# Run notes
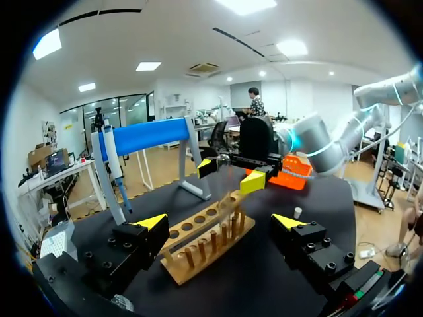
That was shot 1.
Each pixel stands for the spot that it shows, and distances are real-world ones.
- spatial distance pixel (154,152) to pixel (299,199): 178 in
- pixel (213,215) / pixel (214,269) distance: 5 in
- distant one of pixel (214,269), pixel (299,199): pixel (299,199)
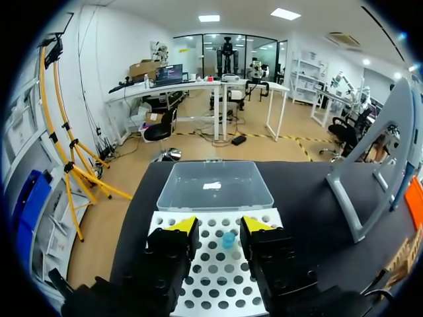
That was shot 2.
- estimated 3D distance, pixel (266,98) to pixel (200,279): 170 in
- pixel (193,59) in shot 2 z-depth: 164 in
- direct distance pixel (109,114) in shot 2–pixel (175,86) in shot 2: 47 in
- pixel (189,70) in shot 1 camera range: 142 in
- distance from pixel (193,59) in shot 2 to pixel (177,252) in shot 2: 230 in
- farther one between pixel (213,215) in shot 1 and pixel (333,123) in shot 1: pixel (333,123) in shot 1
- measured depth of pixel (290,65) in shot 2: 122 in
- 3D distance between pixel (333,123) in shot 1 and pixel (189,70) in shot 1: 198 in
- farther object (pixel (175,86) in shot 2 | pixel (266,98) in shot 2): pixel (266,98) in shot 2
